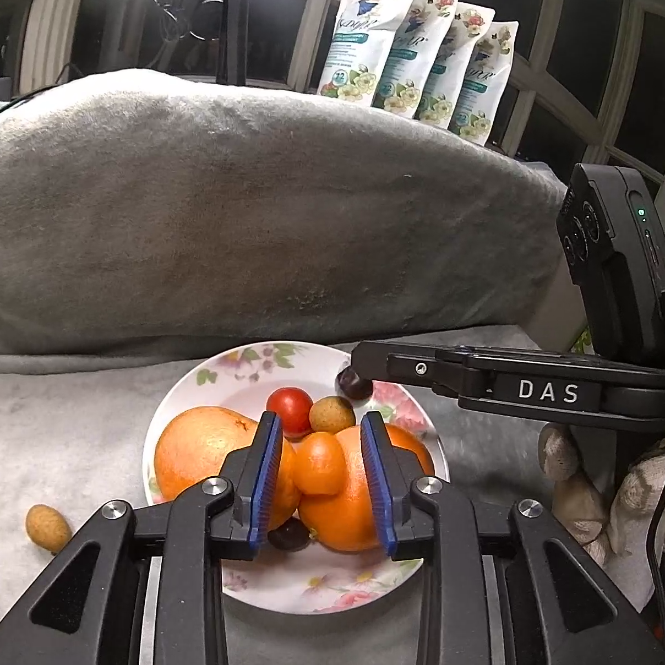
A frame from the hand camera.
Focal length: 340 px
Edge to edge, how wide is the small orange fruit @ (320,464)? approximately 2.1 cm
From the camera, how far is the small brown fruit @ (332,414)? approximately 19.3 cm
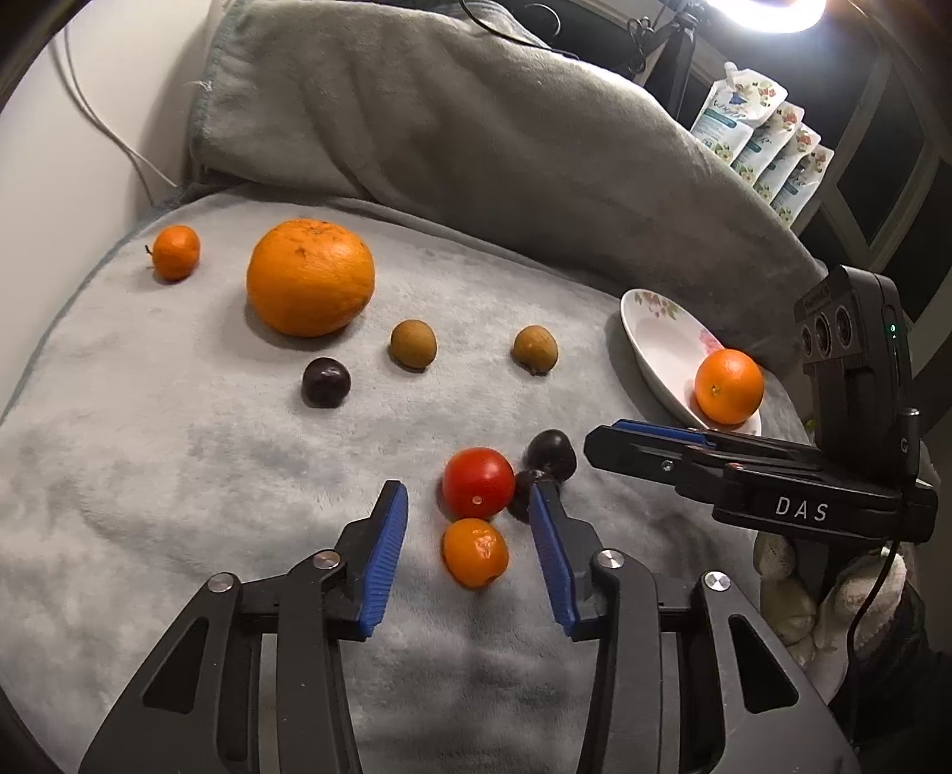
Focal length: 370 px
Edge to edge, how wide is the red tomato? approximately 3.0 cm
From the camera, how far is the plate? approximately 31.7 cm
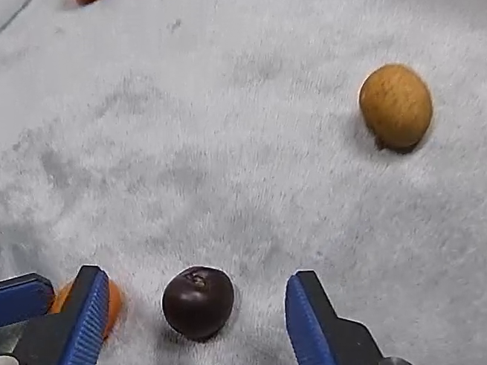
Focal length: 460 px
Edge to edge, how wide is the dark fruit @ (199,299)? approximately 2.5 cm
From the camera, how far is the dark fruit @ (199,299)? approximately 14.1 cm
